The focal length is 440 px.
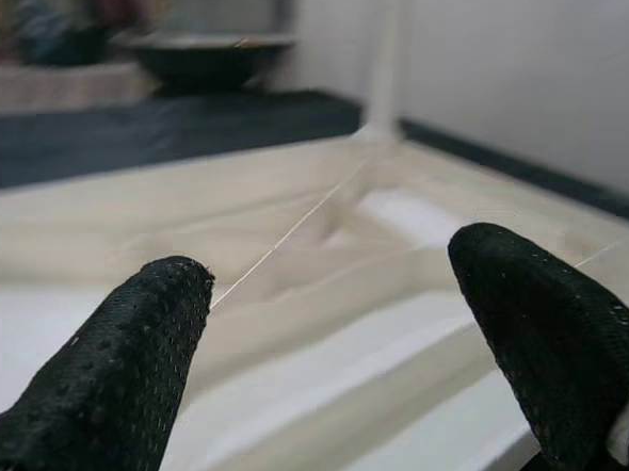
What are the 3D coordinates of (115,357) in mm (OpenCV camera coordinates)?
(-29, 18, 61)

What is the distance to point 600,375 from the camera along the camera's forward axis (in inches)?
2.39

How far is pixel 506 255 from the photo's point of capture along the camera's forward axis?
8.2cm

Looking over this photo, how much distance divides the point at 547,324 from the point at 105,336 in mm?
70

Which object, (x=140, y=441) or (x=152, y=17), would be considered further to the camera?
(x=152, y=17)

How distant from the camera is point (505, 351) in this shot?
0.08 m

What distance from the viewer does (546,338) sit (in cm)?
7.1

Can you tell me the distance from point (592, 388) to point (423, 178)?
1.281 feet

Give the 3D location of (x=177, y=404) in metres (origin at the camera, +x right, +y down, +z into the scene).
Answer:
(-0.026, 0.032, 0.081)

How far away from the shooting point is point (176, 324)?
8.1 cm

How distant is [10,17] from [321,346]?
116.0cm

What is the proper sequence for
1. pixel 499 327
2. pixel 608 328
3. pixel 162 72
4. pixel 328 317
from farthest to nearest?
pixel 162 72, pixel 328 317, pixel 499 327, pixel 608 328

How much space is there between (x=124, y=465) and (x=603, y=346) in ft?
0.23

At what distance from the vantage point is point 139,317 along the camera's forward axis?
0.229 ft

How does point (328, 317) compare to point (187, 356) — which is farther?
point (328, 317)

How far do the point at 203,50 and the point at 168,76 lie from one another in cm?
10.2

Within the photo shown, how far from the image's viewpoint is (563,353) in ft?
0.22

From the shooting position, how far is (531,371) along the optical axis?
75 millimetres

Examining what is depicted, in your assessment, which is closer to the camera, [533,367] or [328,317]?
[533,367]

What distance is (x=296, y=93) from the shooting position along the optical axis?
0.88 meters

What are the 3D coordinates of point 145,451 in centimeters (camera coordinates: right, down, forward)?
(-2.7, 3.4, 6.8)

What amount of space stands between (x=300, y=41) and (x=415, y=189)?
0.68 metres

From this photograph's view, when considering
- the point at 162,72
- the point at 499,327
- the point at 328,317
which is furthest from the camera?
the point at 162,72
